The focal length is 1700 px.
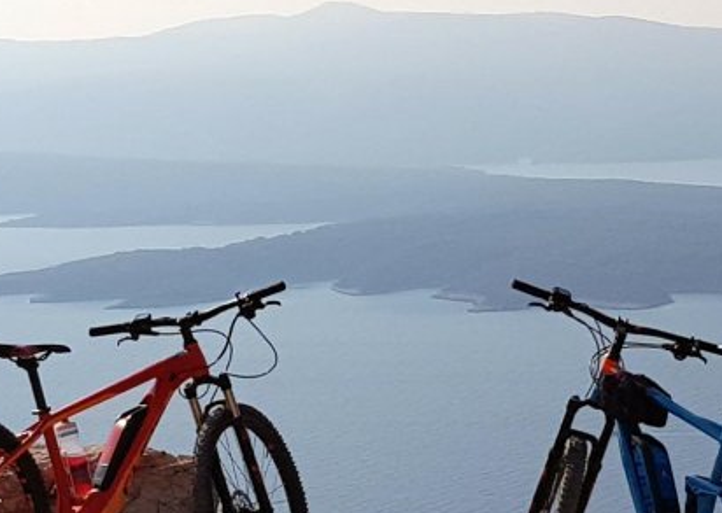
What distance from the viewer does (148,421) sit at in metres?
6.91

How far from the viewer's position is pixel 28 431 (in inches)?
262

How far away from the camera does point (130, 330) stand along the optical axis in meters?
6.88

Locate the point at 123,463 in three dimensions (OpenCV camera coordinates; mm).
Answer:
(-954, 833, 6873)

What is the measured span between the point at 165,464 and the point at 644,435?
2.13 metres

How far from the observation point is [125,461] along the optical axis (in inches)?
271

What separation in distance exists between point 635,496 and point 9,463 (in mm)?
2394

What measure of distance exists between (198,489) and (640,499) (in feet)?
5.80

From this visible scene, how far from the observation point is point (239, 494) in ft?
23.6

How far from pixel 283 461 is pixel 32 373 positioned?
4.00 feet

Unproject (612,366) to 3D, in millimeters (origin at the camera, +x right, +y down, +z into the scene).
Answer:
(971, 427, 6533)

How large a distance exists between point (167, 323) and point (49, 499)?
856 mm

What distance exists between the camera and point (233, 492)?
23.5 ft

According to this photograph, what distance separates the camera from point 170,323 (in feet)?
23.1

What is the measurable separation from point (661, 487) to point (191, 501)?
6.85 ft

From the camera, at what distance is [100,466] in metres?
6.90

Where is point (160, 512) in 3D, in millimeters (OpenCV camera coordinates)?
(-853, 1089, 7263)

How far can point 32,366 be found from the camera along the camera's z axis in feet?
22.0
